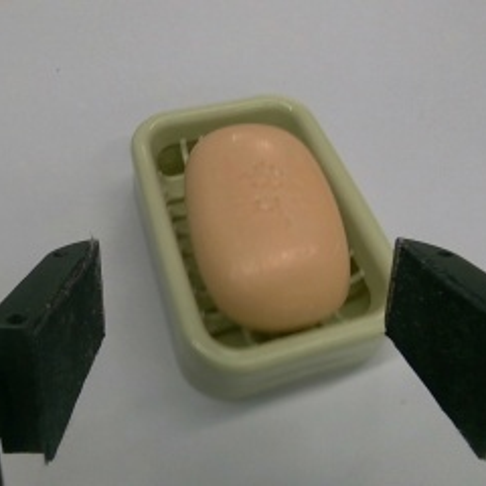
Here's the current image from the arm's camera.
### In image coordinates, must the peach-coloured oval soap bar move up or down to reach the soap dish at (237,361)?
down

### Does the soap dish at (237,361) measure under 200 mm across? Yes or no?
Yes

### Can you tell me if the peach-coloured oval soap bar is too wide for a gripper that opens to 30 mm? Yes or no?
Yes

